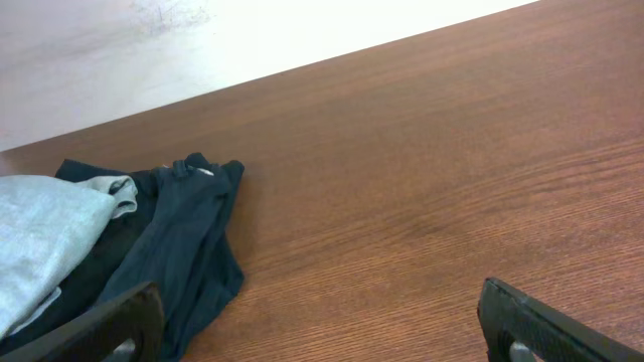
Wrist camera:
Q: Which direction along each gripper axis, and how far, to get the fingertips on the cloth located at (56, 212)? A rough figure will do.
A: 21 centimeters left, 6 centimeters down, 15 centimeters forward
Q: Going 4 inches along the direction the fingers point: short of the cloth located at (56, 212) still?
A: Yes
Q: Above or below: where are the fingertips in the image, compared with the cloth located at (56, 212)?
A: Below
